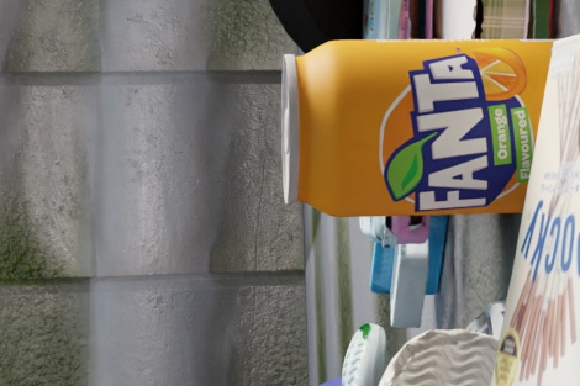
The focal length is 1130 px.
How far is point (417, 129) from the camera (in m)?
0.472
